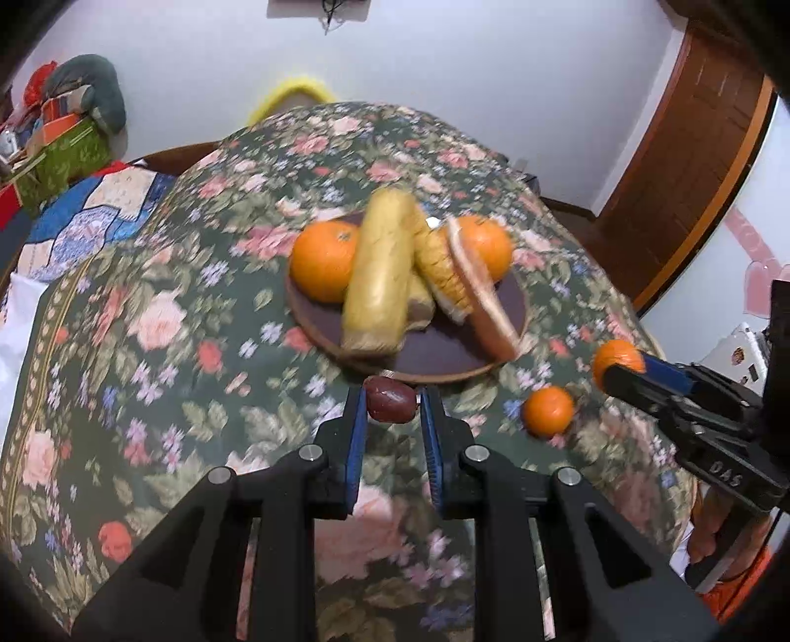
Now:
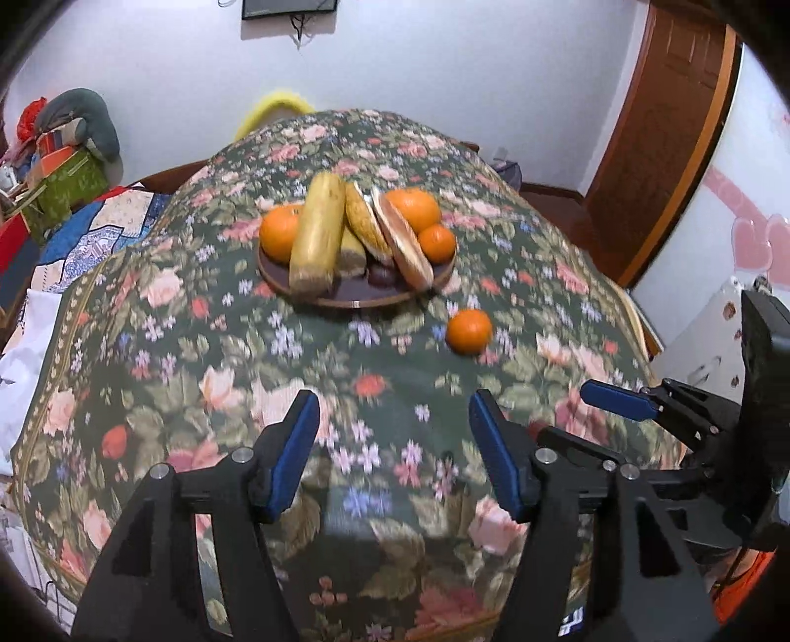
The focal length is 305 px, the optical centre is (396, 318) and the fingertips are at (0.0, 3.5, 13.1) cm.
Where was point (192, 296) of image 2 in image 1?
[199, 339]
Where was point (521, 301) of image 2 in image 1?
[586, 366]
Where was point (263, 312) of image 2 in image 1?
[300, 374]
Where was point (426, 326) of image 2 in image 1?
[499, 401]
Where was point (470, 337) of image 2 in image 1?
[552, 422]
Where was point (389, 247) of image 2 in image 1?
[470, 303]
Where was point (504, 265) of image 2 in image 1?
[567, 319]
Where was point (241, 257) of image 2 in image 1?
[263, 284]
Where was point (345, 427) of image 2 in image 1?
[420, 538]
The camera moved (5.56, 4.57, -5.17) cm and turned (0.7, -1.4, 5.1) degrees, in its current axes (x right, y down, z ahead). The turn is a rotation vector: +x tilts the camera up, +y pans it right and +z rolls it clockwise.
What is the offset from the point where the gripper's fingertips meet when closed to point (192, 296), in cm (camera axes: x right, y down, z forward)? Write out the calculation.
Match in image 1: (199, 339)
Lens distortion: too large to triangulate
Depth by eye ~ 22.0 cm
Right of the camera ~ -17.6 cm
Down from the camera ~ -1.9 cm
Offset = (right, down, depth) - fingertips = (-17.6, -1.9, 22.0) - (0.0, 3.5, 13.1) = (-17.6, -5.4, 8.9) cm
Between the fingers? no
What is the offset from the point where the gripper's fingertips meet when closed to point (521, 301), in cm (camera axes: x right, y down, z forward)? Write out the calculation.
Match in image 1: (586, 366)
Lens distortion: too large to triangulate
Depth by eye ~ 27.2 cm
Right of the camera ~ 11.9 cm
Down from the camera ~ -1.7 cm
Offset = (right, down, depth) - fingertips = (11.9, -1.7, 27.2) - (0.0, 3.5, 13.1) = (11.9, -5.2, 14.1) cm
Between the fingers? no
